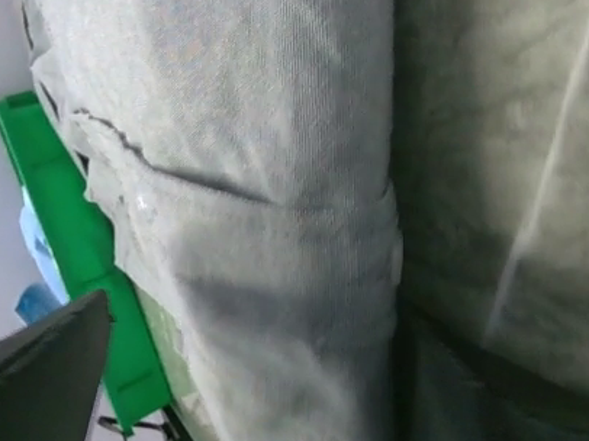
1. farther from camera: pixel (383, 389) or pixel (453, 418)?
Pixel (383, 389).
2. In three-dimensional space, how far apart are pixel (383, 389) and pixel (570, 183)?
0.061 m.
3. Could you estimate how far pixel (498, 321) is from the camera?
0.117 m.
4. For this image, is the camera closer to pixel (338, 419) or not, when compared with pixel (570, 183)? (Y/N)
N.
